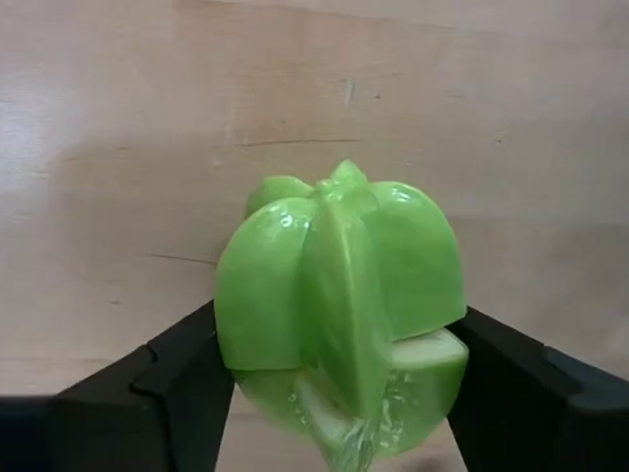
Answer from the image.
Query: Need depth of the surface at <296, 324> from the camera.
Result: 8.1 cm
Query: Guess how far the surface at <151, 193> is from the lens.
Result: 10.2 cm
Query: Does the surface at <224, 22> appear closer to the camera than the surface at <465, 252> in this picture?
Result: yes
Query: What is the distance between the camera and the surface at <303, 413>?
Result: 8.4 cm
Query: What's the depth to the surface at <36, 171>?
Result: 9.6 cm
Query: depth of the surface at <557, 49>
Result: 10.3 cm
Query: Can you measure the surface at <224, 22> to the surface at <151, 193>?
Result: 4.2 cm
